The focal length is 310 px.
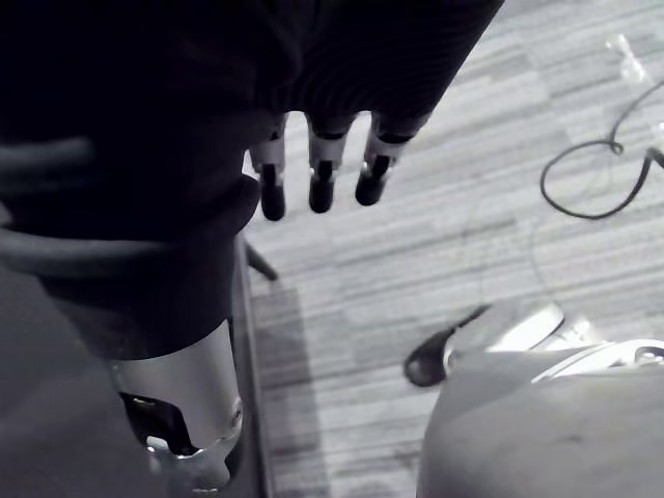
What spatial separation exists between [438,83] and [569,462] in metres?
0.153

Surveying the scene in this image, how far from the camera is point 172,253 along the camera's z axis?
0.057 m

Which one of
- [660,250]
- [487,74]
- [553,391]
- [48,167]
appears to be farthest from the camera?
[487,74]

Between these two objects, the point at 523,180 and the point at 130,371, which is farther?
the point at 523,180

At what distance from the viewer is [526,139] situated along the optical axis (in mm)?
595

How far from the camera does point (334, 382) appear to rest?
566mm

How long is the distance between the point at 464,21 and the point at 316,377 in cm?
57.9

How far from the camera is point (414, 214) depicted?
617 millimetres

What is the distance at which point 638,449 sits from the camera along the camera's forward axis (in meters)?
0.116

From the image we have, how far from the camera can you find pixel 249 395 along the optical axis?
39.8 cm

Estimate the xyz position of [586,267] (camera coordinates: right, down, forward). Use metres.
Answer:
(0.434, 0.016, 0.514)

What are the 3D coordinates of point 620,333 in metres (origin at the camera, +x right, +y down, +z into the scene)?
(0.459, 0.118, 0.477)

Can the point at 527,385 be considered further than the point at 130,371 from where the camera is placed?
Yes

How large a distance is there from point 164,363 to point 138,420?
2.4cm

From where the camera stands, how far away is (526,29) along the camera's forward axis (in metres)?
0.651

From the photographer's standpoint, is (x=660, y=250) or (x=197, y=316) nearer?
(x=197, y=316)

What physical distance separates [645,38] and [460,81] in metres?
0.344

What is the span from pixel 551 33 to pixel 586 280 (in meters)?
0.511

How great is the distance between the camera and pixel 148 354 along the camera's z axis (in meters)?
0.068

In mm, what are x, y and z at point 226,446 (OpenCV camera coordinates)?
(-32, 62, 103)

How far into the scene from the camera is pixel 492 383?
147 millimetres

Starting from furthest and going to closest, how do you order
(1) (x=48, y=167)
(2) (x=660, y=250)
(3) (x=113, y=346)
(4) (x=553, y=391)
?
(2) (x=660, y=250)
(4) (x=553, y=391)
(3) (x=113, y=346)
(1) (x=48, y=167)

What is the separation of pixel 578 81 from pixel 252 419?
0.815 metres
